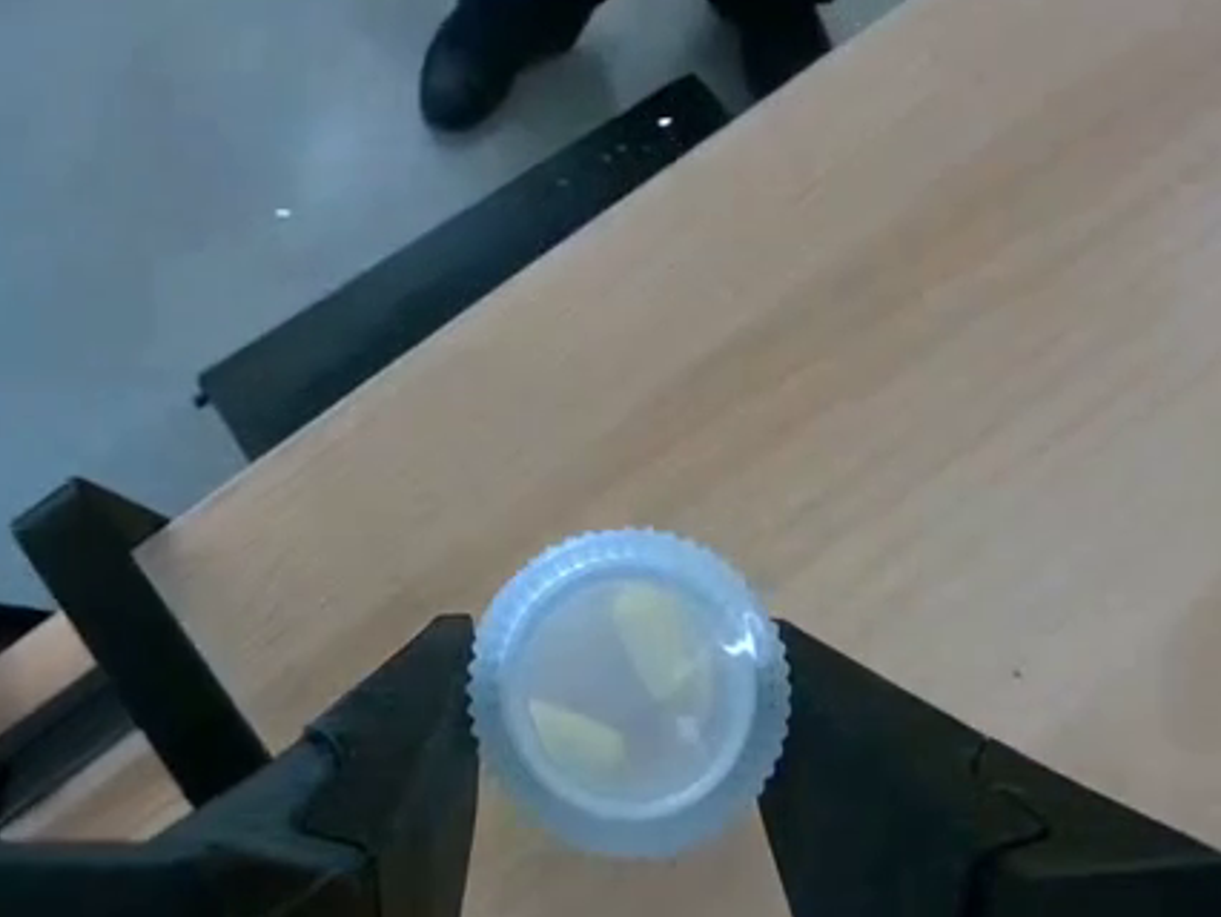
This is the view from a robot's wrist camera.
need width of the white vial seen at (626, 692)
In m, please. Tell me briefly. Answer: About 0.03 m.
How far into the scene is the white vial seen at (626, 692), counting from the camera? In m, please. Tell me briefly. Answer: Somewhere near 0.09 m.
